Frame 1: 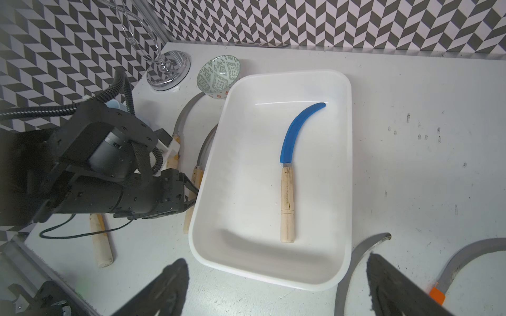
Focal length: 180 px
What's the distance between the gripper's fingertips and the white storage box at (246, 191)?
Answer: 26.4 centimeters
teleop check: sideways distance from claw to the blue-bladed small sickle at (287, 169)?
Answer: right 4.3 centimeters
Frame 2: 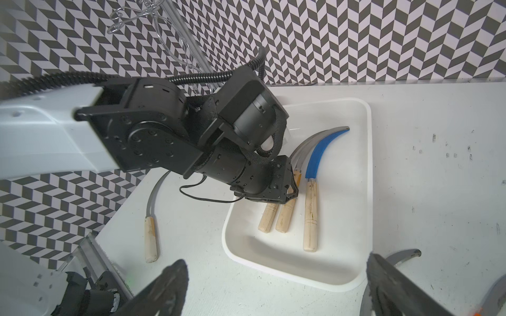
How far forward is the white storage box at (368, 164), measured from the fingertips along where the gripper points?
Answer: 20.3 centimeters
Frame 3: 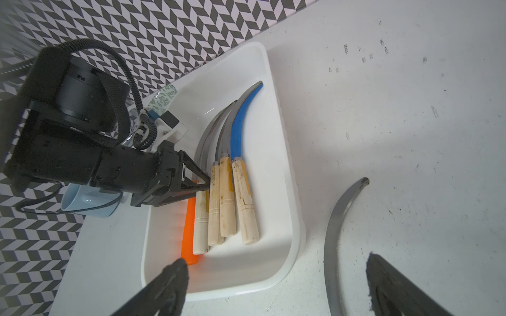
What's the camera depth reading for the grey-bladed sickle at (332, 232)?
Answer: 21.1 centimeters
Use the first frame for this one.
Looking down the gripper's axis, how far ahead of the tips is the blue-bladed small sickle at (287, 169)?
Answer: 23.8 centimeters
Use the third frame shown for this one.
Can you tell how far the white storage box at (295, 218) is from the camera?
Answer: 16.8 centimeters
